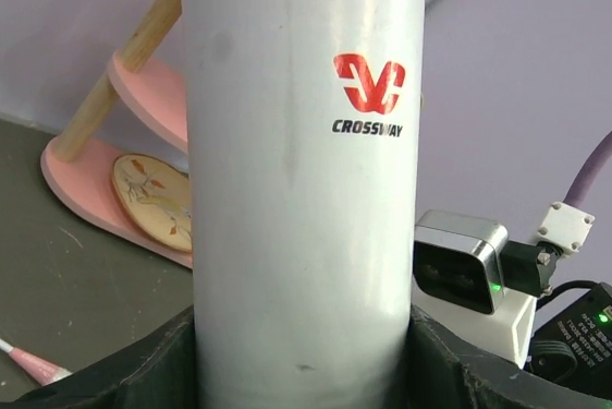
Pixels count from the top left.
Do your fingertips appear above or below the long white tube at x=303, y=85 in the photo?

below

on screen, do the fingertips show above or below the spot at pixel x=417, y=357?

above

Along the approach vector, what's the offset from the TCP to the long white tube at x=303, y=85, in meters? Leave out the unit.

0.007

